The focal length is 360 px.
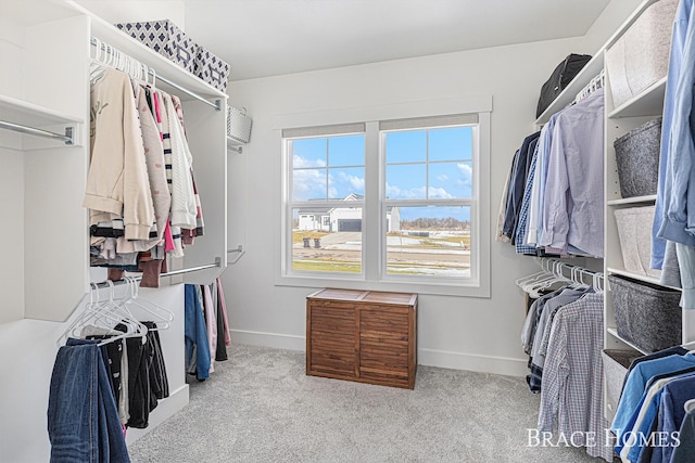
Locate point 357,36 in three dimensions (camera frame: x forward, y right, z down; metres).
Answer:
(2.76, 0.08, -1.48)

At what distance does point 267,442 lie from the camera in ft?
6.44

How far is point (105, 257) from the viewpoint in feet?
4.46

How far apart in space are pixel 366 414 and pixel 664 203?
6.33 ft

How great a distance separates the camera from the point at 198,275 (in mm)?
2135

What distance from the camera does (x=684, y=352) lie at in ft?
3.73

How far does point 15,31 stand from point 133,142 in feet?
1.95

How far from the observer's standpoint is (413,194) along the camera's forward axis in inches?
125

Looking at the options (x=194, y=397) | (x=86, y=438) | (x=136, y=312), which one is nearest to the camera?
(x=86, y=438)

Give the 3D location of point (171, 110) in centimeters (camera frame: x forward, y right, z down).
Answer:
(154, -75, -51)

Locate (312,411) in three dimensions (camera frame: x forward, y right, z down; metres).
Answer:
(2.29, -0.22, 1.14)

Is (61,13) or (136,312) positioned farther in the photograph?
(136,312)

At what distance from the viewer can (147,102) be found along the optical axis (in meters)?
1.43

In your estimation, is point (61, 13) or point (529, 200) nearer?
point (61, 13)

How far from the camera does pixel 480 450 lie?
1900 millimetres

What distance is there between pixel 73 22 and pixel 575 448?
2.92m

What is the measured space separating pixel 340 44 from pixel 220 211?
174 cm

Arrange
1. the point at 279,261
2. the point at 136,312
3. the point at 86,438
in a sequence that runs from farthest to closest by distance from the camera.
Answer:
the point at 279,261, the point at 136,312, the point at 86,438

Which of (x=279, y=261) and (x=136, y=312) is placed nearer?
(x=136, y=312)

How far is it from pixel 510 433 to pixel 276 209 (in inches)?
99.6

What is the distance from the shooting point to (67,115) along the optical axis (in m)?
1.22

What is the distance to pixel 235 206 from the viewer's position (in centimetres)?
360

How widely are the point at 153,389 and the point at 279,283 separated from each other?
182 centimetres
